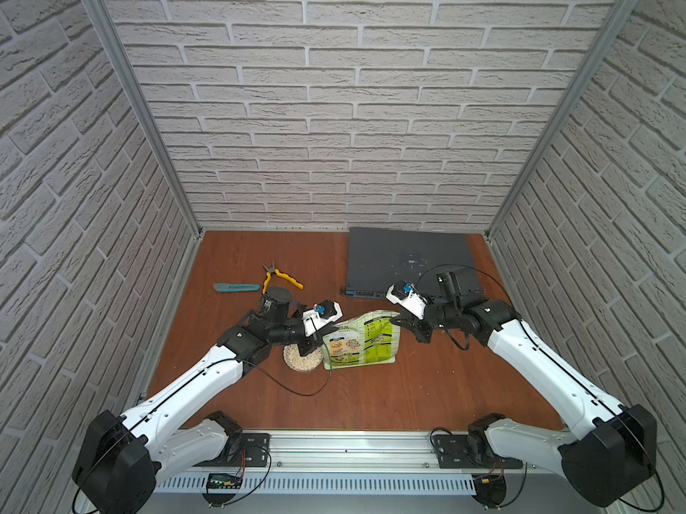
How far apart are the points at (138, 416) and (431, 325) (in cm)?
55.4
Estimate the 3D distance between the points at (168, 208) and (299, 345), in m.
0.724
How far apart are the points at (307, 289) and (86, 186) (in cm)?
65.0
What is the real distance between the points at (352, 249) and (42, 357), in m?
0.859
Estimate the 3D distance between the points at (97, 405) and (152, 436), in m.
0.478
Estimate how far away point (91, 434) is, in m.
0.409
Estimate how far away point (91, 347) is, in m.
0.720
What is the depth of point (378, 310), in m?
0.757
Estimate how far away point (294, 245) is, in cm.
119.3
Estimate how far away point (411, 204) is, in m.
1.171
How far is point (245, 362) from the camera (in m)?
0.551
